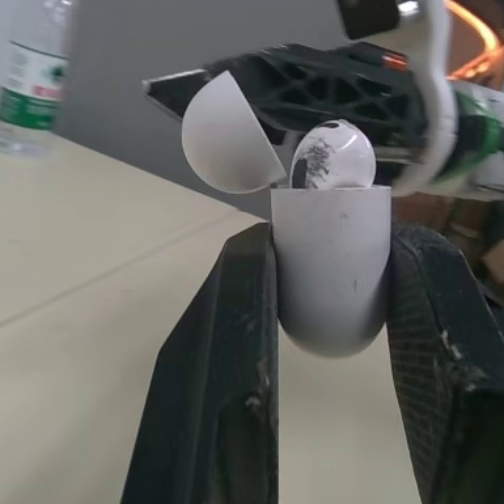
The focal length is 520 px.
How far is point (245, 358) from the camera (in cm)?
6.2
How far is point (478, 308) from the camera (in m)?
0.07
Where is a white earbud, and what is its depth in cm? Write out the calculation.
Location: (333, 153)
Opposite edges: (295, 154), (375, 154)
Size in pixels = 375 - 295 = 80 px
True size: about 1.4 cm
Depth = focal length * true size / size in pixels = 520 * 1.4 / 80 = 9.1 cm
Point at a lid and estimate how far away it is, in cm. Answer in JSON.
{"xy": [224, 135], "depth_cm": 10.4}
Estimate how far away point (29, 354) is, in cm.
27.7
